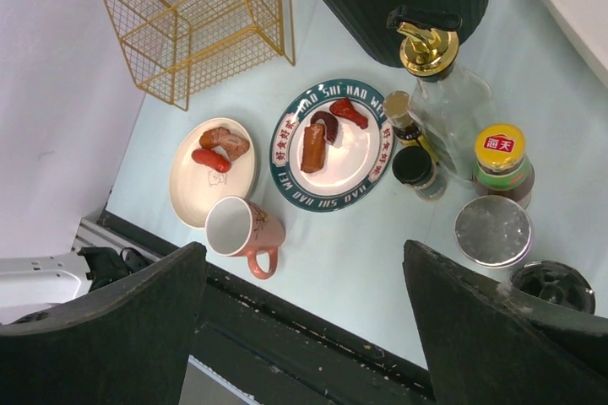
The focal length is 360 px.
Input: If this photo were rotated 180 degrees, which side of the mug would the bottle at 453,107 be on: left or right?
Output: left
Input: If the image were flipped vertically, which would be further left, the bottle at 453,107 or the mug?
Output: the mug
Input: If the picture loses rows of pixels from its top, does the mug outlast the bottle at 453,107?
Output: yes
